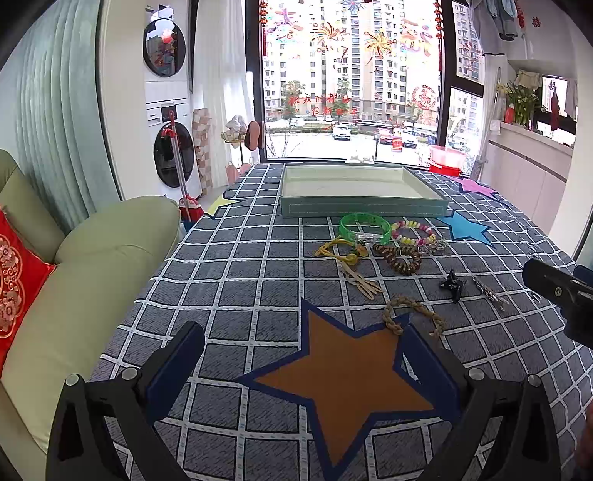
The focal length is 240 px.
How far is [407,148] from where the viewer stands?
199.6 cm

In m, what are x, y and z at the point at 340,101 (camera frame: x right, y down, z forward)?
(0.386, -1.277, 1.874)

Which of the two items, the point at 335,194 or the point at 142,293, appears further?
the point at 335,194

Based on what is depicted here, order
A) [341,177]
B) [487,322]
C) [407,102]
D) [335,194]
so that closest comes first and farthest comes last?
[487,322]
[335,194]
[341,177]
[407,102]

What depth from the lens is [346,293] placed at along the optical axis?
0.227 metres

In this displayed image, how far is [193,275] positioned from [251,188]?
0.900 ft

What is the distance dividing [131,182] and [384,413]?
1105 millimetres

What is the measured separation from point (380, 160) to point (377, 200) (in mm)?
2021

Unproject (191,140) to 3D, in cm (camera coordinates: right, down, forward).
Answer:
(-84.7, -82.4, 167.4)

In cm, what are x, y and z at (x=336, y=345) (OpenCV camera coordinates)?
(3.2, 8.5, 17.8)

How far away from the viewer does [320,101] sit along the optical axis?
1.899 metres

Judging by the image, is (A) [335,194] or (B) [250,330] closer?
(B) [250,330]

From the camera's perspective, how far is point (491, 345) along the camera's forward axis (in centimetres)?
15.0

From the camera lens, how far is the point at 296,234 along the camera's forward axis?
0.323 m

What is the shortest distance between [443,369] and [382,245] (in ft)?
0.739

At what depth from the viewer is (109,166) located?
668mm

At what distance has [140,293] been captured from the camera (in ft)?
0.746

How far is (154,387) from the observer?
0.189 feet

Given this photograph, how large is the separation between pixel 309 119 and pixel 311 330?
2.186m

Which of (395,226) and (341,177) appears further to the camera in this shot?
(341,177)

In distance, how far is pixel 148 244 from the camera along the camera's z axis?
49.6cm

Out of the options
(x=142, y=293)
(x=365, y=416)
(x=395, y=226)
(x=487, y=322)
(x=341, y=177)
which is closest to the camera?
(x=365, y=416)

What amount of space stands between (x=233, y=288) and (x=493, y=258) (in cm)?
35.6
